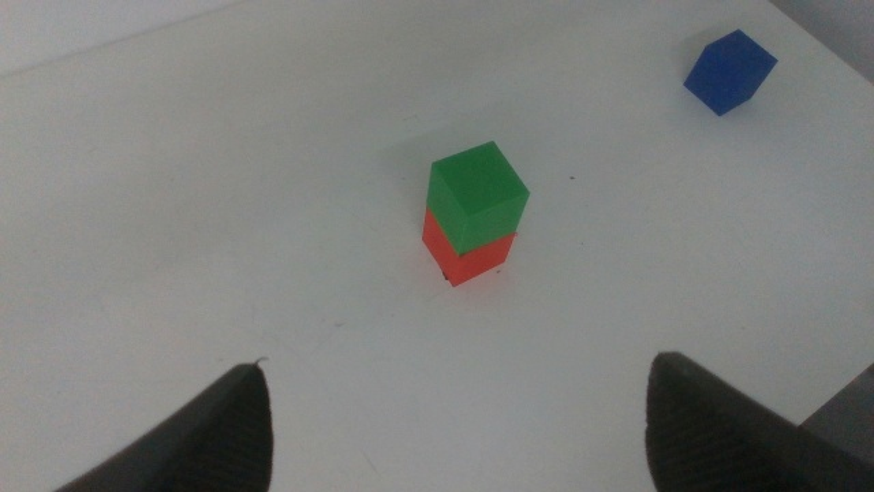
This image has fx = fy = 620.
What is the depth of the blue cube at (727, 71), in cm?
59.1
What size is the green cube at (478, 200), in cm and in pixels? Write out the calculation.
Actual size ≈ 6.8 cm
Endpoints: (457, 153), (496, 239)
Apparent size = √((496 − 457)² + (239 − 153)²) = 94 px
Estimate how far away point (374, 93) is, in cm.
57.6
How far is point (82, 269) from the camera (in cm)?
46.6
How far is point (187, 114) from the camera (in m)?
0.55
